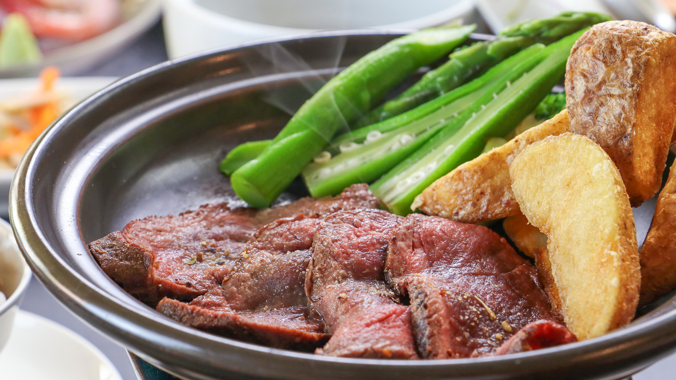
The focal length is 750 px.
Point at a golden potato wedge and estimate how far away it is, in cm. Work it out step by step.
Pixel: (580, 230)
Endpoints: (553, 137), (608, 330)
Span in pixels = sqrt((608 - 553)^2 + (330 - 137)^2) = 201 px
Real span ≈ 5.6 cm
Depth = focal length * real span / span in pixels = 750 * 5.6 / 201 = 20.9 cm
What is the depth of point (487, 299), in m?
0.223
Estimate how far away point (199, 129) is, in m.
0.328
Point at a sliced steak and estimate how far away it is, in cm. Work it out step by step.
Pixel: (198, 245)
Endpoints: (105, 271), (371, 194)
Span in pixels = sqrt((371 - 105)^2 + (271 - 194)^2) = 277 px
Real span ≈ 9.6 cm
Depth = focal length * real span / span in pixels = 750 * 9.6 / 277 = 26.0 cm
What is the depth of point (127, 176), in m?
0.297
